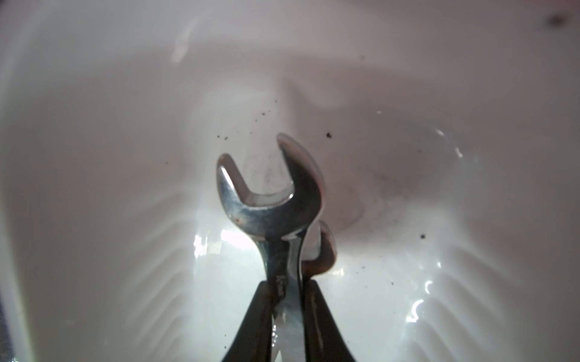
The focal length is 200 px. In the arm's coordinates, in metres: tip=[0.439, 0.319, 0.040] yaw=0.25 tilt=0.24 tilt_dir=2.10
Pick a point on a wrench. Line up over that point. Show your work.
Wrench: pixel (272, 216)
Where the gripper would land: (287, 294)
Offset right in the image ≈ -0.005 m
Offset up in the image ≈ 0.041 m
Image right, in the arm's axes = (cos(yaw), sin(yaw)) = (cos(0.25), sin(0.25)) = (0.969, 0.247)
Image up, in the arm's axes = (-sin(yaw), cos(yaw)) = (-0.247, 0.969)
Move = offset right · image right + offset up · image up = -0.005 · (0.969, 0.247) + 0.041 · (-0.247, 0.969) = (-0.015, 0.038) m
Goal = tip + move = (0.439, 0.319) + (-0.015, 0.038) = (0.424, 0.357) m
Length of the move = √((-0.015)² + 0.038²) = 0.041 m
Lined up before the move (within 0.02 m)? 0.041 ≥ 0.02, so no
